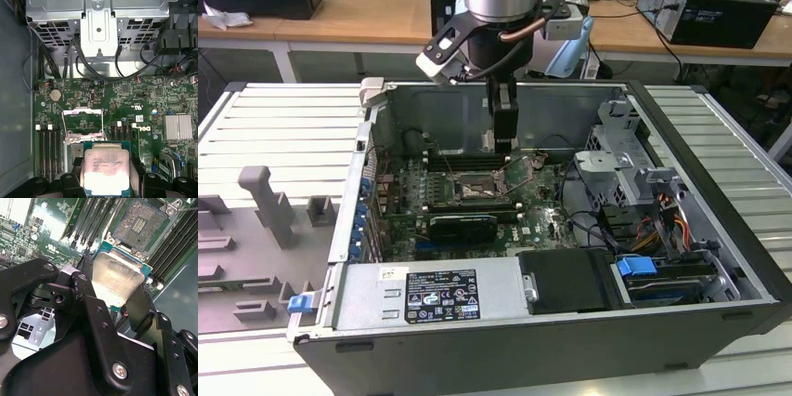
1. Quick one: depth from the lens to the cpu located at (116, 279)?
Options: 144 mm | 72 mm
144 mm
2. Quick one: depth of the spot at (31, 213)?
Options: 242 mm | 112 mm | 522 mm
242 mm
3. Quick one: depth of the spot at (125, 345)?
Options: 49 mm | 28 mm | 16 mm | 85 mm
85 mm
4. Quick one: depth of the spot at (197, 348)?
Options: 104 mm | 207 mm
104 mm
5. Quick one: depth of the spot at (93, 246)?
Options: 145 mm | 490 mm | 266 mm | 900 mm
266 mm
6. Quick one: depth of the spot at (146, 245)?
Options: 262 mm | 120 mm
262 mm
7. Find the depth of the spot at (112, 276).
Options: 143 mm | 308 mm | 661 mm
143 mm
